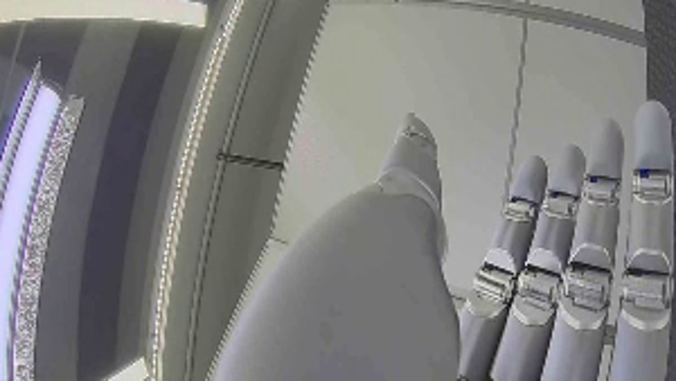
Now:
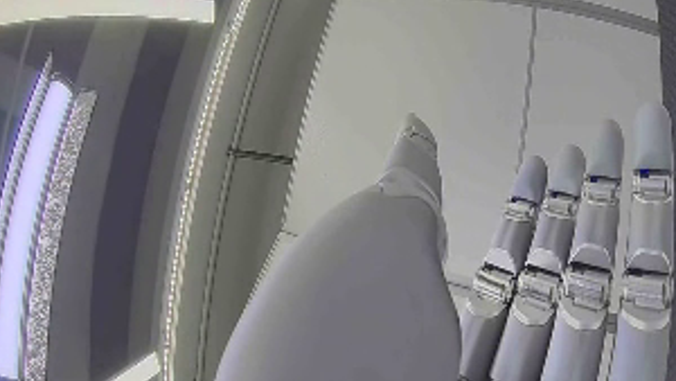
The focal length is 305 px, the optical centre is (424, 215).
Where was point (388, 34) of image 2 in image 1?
[379, 43]
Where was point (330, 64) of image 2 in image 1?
[321, 71]
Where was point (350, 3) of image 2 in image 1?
[342, 10]
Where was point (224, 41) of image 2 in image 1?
[215, 46]
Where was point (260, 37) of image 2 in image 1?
[252, 42]
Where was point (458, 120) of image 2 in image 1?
[447, 129]
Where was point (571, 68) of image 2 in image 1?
[560, 79]
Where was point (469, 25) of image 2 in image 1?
[460, 35]
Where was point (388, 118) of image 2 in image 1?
[378, 126]
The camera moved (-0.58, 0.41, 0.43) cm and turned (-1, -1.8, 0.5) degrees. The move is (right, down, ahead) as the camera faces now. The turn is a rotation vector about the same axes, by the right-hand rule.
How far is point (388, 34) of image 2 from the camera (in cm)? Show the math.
Match in image 1: (379, 43)
Lens distortion: too large to triangulate
Depth by eye: about 102.1 cm
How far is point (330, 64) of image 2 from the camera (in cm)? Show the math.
Match in image 1: (321, 71)
Lens distortion: too large to triangulate
Depth by eye: about 109.4 cm
